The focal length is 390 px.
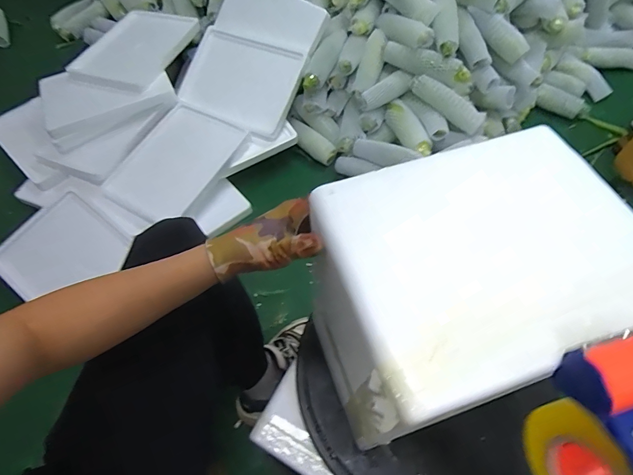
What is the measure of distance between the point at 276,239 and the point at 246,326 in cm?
26.0

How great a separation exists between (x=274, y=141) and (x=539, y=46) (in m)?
0.885

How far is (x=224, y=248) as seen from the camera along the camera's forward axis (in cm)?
38.5

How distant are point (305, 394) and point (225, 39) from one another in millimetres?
1045

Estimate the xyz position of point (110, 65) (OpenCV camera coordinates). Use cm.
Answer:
(-62.6, -52.2, 118.1)

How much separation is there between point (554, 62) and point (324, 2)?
79.0cm

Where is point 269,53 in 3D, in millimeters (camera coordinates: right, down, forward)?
(-137, -539, 1138)

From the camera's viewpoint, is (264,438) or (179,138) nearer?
(264,438)

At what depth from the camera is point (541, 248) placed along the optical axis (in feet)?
1.168

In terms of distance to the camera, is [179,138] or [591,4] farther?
[591,4]

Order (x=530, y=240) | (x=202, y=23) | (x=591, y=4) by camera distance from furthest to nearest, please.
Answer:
(x=591, y=4) → (x=202, y=23) → (x=530, y=240)

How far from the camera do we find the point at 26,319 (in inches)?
13.96

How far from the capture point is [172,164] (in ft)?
3.474

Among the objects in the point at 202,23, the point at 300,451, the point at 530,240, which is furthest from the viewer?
the point at 202,23

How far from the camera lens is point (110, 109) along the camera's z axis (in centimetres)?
106.6

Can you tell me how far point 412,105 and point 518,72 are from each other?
332 millimetres

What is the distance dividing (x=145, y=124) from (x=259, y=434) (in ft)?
2.928

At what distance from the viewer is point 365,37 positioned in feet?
3.816

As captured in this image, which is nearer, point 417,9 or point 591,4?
point 417,9

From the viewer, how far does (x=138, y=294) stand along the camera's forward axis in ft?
1.274

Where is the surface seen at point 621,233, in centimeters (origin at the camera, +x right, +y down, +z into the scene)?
(26.1, -0.4, 33.2)

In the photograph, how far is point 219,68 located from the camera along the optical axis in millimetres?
1148

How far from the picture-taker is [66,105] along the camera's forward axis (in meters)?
1.063
